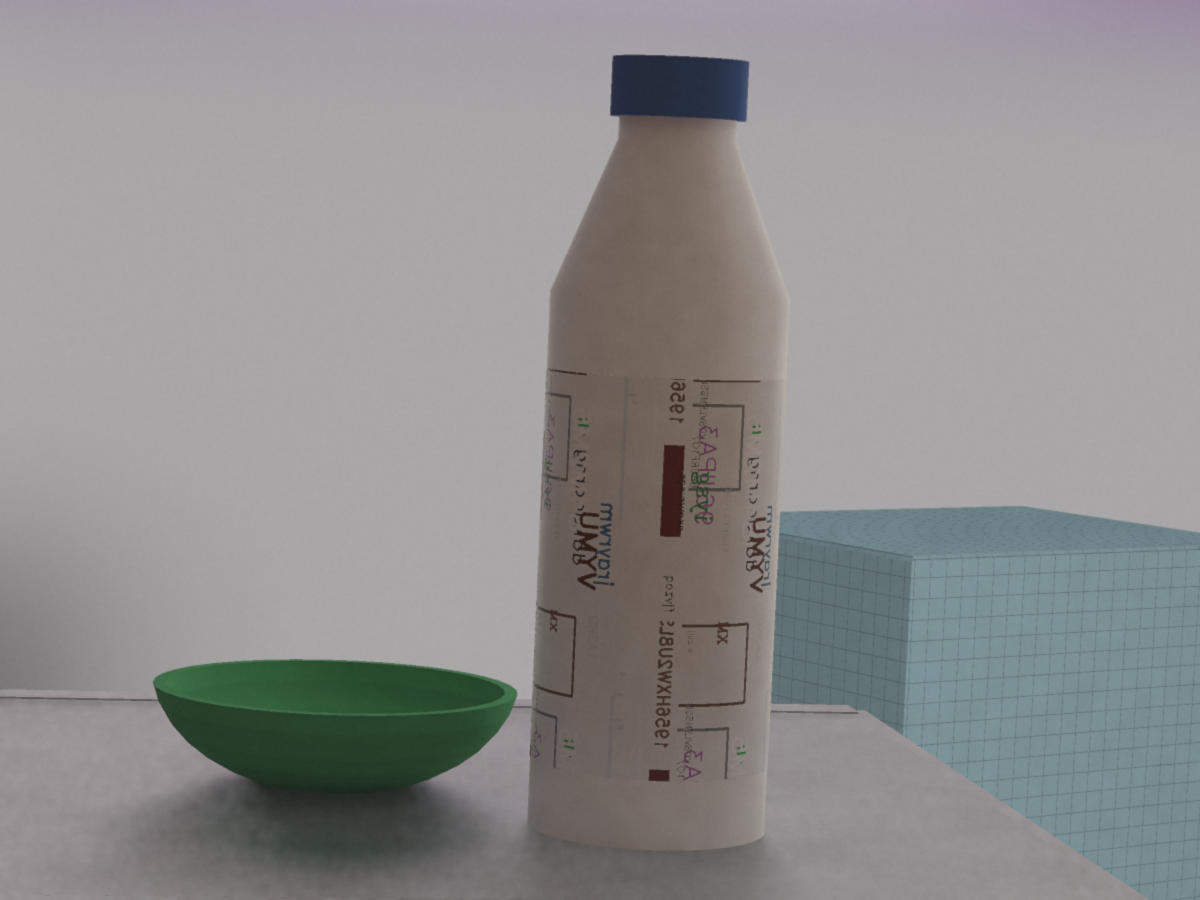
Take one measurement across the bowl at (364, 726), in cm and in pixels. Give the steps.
Real size ≈ 7.5 cm
Endpoints: (173, 726), (501, 726)
Apparent size = 501 - 173 = 328 px
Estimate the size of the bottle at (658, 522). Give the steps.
Real size ≈ 17.0 cm
Endpoints: (643, 849), (681, 56)
Apparent size = √((681 - 643)² + (849 - 56)²) = 794 px
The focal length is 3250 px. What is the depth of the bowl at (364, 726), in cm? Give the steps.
Distance from the camera = focal length · real size / apparent size = 3250 · 7.5 / 328 = 74.3 cm
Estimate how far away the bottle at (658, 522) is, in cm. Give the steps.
Distance from the camera = focal length · real size / apparent size = 3250 · 17.0 / 794 = 69.6 cm
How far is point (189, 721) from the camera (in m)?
0.74
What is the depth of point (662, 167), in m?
0.70
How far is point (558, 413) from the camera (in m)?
0.70
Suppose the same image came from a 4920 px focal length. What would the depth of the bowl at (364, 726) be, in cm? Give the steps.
Distance from the camera = focal length · real size / apparent size = 4920 · 7.5 / 328 = 112.5 cm
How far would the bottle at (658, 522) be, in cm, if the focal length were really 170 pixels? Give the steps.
Distance from the camera = focal length · real size / apparent size = 170 · 17.0 / 794 = 3.6 cm
